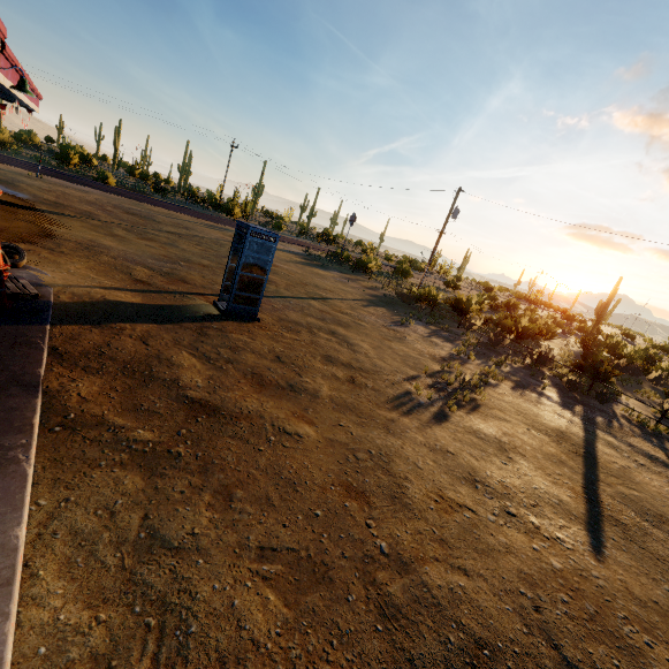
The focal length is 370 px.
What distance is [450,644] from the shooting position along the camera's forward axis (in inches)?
140

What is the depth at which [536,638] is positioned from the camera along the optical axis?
156 inches

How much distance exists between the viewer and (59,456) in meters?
4.19

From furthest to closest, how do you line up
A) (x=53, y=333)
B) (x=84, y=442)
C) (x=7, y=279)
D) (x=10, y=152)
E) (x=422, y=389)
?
1. (x=10, y=152)
2. (x=422, y=389)
3. (x=7, y=279)
4. (x=53, y=333)
5. (x=84, y=442)

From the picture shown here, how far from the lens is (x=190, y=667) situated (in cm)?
269

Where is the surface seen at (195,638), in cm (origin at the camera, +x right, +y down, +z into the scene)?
(-114, 248, 288)

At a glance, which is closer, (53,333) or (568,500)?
(53,333)

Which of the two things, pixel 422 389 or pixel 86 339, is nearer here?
pixel 86 339

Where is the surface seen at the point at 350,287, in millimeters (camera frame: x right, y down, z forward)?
(1027, -3121, 24710)

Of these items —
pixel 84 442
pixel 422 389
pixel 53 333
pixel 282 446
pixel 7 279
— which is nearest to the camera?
pixel 84 442

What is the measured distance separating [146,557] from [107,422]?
228 cm

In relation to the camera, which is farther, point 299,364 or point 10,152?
point 10,152

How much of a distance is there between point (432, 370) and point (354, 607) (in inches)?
394

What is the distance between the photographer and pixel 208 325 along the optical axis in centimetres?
977

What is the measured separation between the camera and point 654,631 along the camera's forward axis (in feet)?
15.5

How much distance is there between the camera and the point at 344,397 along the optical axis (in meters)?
8.37

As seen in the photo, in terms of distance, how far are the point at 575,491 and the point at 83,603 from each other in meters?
8.77

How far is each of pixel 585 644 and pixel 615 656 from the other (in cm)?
34

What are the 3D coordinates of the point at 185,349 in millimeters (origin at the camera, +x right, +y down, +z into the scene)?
(-3257, 332, 7942)

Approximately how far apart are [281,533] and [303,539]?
27 cm

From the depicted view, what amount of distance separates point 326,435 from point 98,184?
34961 mm

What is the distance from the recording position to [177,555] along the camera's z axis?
3.50m

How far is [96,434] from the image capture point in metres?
4.69
